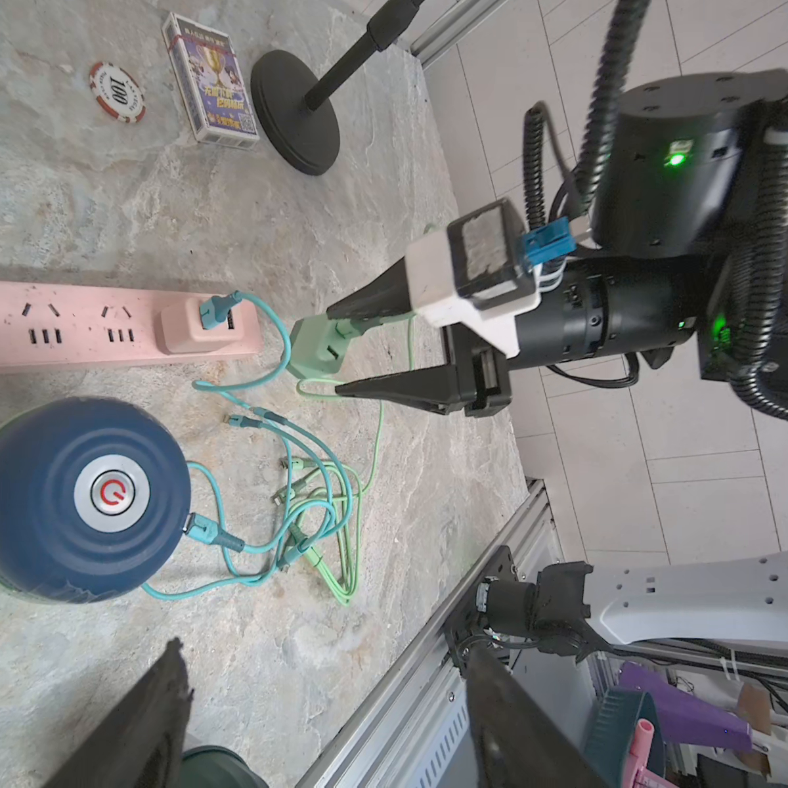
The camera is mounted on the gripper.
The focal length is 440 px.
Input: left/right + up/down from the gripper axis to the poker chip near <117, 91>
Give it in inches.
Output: The alignment correction needed for the poker chip near <117, 91> in the gripper frame is 6.2 inches left and 5.5 inches up.
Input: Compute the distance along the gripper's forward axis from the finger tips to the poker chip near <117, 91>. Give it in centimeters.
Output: Counting only the direction the gripper points, the poker chip near <117, 91> is ahead of the jaw tips by 33.2 centimeters.
